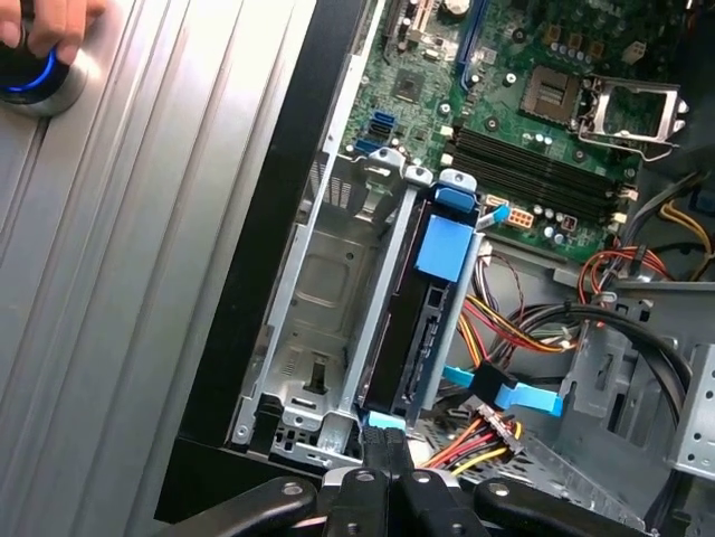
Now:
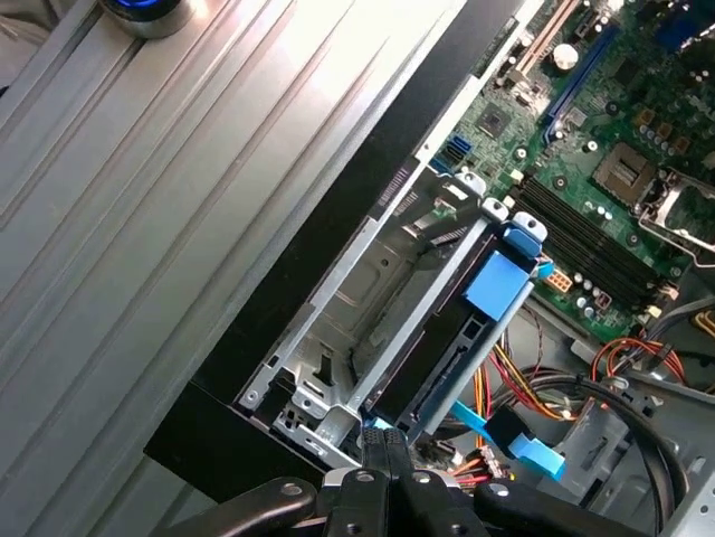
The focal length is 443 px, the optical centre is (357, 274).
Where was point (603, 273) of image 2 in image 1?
[561, 197]
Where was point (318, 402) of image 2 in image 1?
[310, 415]
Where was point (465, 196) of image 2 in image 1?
[388, 171]
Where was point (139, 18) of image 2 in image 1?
[36, 98]
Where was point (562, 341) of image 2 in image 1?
[544, 274]
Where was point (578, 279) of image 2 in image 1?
[538, 210]
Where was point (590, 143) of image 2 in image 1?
[508, 77]
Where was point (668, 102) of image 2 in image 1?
[570, 12]
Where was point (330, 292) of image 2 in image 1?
[284, 308]
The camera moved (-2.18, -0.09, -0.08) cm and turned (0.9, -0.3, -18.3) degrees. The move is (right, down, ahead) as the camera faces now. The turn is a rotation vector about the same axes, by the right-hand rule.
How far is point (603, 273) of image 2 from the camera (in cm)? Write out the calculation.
In image 1: (561, 197)
Lens distortion: small
Corrected for the turn = (561, 197) rotated by (-0.9, 0.3, 18.3) degrees = (576, 272)
Shift in x = 576 − 603 = -27 px
Pixels from centre = 576 − 357 = 219 px
Depth = (focal length × move right − pixels from centre × move ahead) ÷ shift = (443 × (-2.18) − 219 × (-0.08)) ÷ (-27) = (-965.74 − (-17.52)) ÷ (-27) = -948.22 ÷ (-27) = 35.1 cm
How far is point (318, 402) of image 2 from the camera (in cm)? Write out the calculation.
In image 1: (310, 415)
Lens distortion: small
Corrected for the turn = (310, 415) rotated by (-0.9, 0.3, 18.3) degrees = (269, 401)
Shift in x = 269 − 318 = -49 px
Pixels from centre = 269 − 357 = -88 px
Depth = (focal length × move right − pixels from centre × move ahead) ÷ shift = (443 × (-2.18) − (-88) × (-0.08)) ÷ (-49) = (-965.74 − 7.04) ÷ (-49) = -972.78 ÷ (-49) = 19.9 cm
